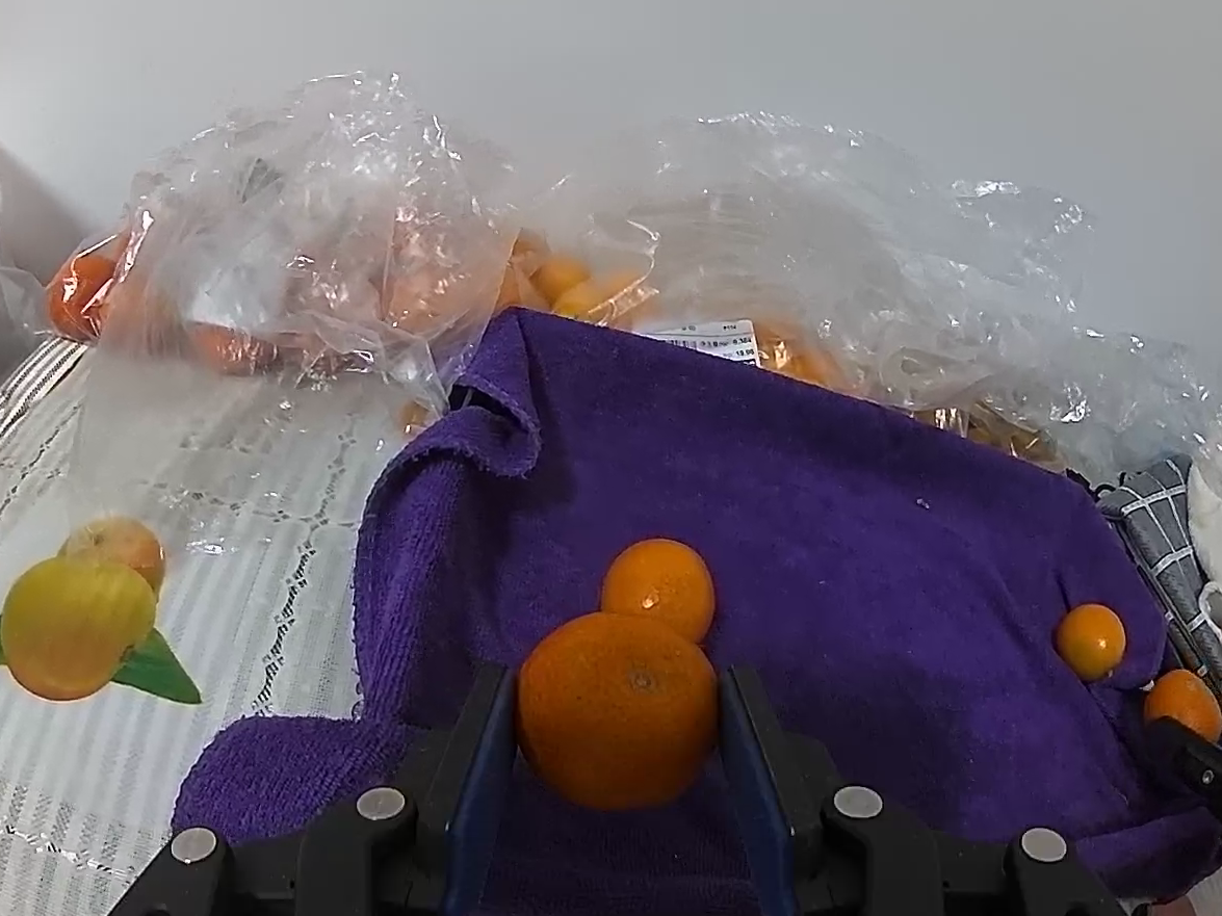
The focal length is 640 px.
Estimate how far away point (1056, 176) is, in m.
0.303
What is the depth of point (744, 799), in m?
0.090
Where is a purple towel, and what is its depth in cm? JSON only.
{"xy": [895, 569], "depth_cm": 24.4}
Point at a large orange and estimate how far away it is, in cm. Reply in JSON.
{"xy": [618, 700], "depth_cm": 10.7}
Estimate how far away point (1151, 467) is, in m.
0.343
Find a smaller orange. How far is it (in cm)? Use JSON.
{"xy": [1092, 634], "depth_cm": 21.7}
